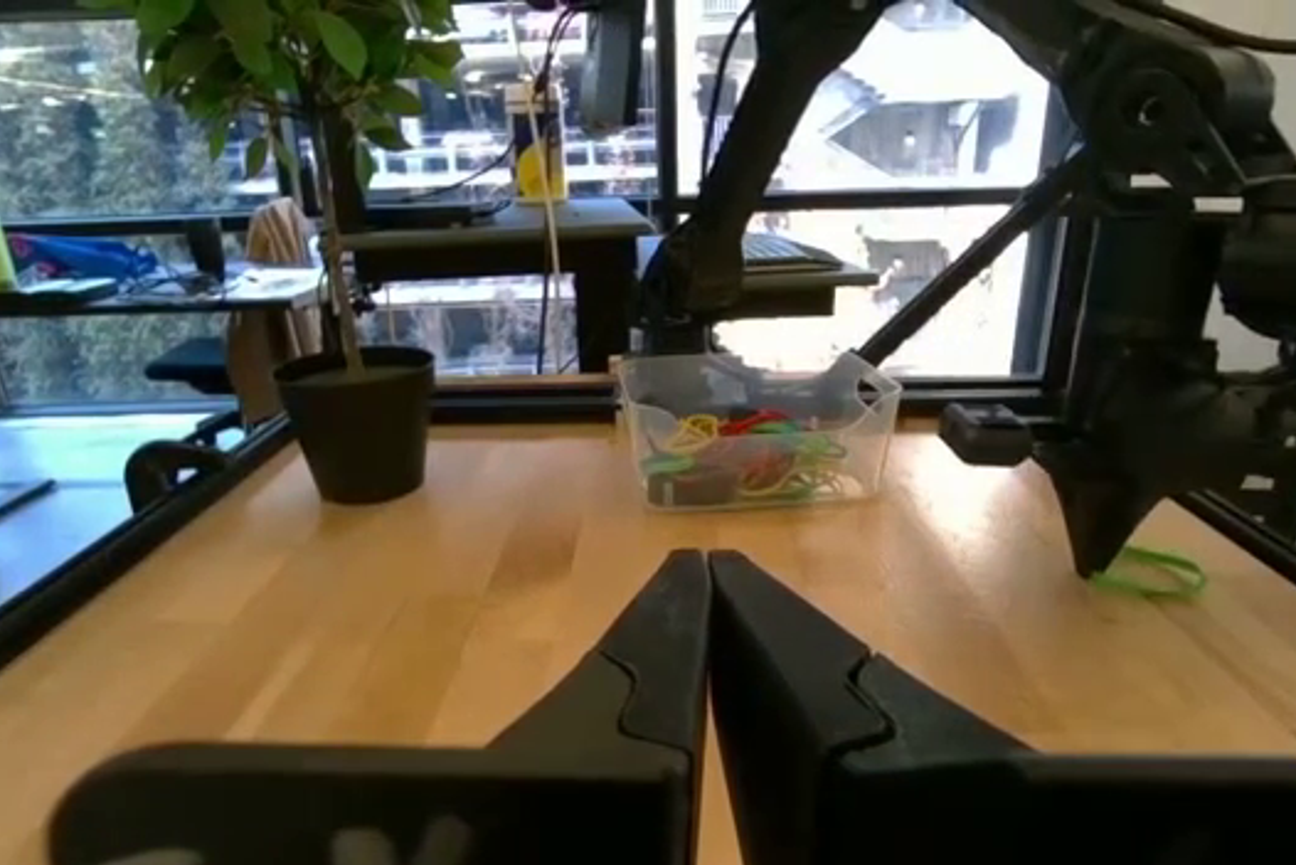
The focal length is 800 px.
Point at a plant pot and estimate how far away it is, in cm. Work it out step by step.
Position in the image: (358, 417)
Edges: (291, 426), (427, 426)
Span in pixels = 427 - 291 = 136 px
True span ~ 9.7 cm
Distance from the camera = focal length * true span / span in pixels = 800 * 9.7 / 136 = 57.1 cm
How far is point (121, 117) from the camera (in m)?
3.15
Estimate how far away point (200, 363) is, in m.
2.92
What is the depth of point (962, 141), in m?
3.04
